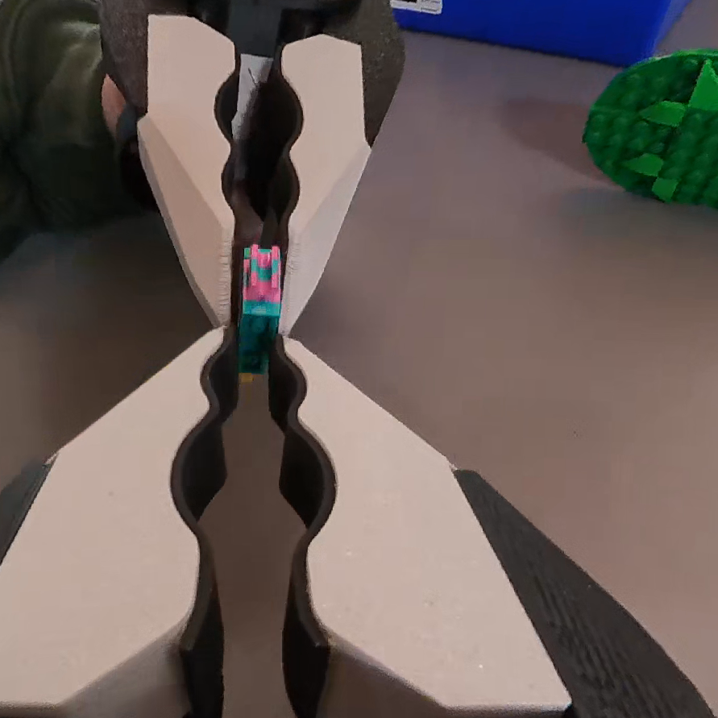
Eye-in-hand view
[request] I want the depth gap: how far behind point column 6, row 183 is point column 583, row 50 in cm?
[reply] approx. 10.1 cm
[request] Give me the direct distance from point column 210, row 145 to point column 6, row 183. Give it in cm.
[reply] approx. 16.7 cm
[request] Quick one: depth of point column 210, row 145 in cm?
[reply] approx. 16.9 cm
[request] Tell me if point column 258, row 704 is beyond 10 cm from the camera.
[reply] yes
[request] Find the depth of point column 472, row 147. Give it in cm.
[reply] approx. 33.9 cm
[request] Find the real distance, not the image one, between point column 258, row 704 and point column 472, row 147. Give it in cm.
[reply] approx. 27.1 cm
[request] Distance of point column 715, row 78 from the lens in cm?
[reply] approx. 25.8 cm
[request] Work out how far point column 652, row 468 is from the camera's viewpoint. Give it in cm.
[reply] approx. 22.3 cm
